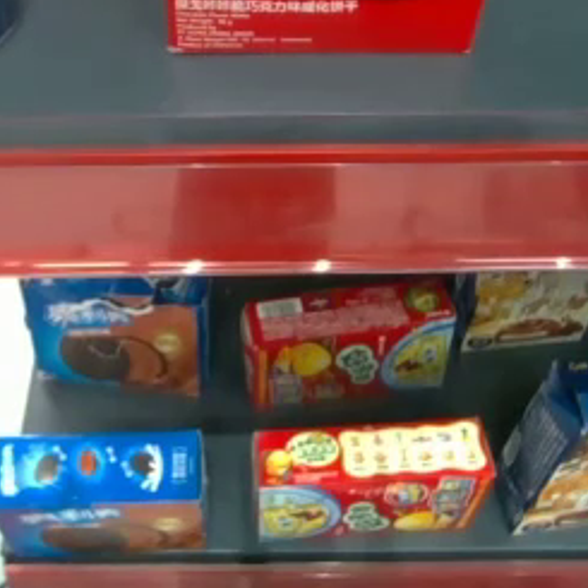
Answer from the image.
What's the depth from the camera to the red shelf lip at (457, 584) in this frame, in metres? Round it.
0.55 m, roughly.
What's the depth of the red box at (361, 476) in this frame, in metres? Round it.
0.50 m, roughly.
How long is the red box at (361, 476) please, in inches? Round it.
I'd put the red box at (361, 476) at 6 in.
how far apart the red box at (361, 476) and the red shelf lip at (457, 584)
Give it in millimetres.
Somewhere around 132 mm.
